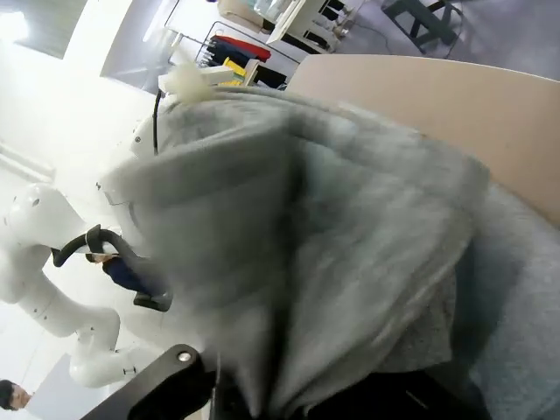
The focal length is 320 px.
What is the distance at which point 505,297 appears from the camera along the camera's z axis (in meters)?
0.093

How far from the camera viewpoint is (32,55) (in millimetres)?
3011

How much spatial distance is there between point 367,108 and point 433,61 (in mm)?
84

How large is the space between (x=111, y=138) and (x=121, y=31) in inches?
60.74

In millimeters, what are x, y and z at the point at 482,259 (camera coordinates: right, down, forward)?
(81, 16, 109)

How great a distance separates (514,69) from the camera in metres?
1.020

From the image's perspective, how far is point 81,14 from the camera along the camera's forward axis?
3038 millimetres

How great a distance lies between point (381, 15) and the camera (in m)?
2.559

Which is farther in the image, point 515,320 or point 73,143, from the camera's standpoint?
point 73,143

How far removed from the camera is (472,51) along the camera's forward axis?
130.2 cm

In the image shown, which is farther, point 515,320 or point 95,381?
point 95,381

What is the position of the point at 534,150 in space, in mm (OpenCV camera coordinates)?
(115, -31, 108)

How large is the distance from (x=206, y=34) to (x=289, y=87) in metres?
3.833

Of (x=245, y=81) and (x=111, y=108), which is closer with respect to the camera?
(x=245, y=81)

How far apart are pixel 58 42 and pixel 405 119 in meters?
4.861

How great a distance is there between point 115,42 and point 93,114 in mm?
1072

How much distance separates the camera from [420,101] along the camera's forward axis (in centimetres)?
20.4

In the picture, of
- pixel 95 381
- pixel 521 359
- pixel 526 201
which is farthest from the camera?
pixel 95 381

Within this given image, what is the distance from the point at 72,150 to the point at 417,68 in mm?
4528

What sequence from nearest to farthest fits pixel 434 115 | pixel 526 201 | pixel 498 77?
pixel 526 201
pixel 498 77
pixel 434 115

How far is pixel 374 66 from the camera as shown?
29.8 centimetres

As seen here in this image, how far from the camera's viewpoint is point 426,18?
4.696ft

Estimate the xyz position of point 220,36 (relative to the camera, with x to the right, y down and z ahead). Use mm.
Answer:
(-717, -2198, 3350)
